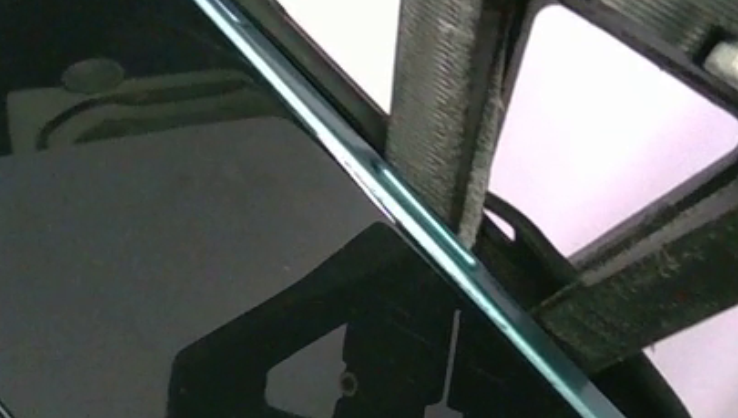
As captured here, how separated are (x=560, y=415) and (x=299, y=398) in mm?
34

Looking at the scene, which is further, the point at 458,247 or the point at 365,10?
the point at 365,10

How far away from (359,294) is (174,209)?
2.8 centimetres

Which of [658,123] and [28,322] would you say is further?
[658,123]

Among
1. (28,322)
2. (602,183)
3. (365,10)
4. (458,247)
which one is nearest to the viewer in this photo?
(458,247)

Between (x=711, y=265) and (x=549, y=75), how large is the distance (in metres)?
0.40

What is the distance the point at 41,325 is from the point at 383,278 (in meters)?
0.06

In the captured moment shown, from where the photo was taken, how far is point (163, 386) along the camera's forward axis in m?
0.11

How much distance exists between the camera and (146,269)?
10.8cm

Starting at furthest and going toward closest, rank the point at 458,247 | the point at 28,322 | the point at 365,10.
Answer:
the point at 365,10, the point at 28,322, the point at 458,247

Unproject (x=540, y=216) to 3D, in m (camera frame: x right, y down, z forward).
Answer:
(0.101, 0.005, 0.469)

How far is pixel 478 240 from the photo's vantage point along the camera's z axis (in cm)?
10.2

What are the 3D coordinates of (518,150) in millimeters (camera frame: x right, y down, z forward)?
(86, -33, 461)

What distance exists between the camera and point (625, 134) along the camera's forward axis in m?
0.49

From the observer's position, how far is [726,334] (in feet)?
1.73

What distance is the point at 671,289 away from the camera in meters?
0.09

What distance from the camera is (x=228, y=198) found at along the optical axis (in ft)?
0.34

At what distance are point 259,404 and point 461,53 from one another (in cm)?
5.4

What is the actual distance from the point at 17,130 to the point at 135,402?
0.04m

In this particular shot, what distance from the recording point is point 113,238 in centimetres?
10.9

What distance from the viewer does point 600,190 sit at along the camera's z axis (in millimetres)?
481

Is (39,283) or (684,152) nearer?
(39,283)

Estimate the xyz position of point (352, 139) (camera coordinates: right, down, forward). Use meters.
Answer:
(-0.002, -0.008, 0.097)
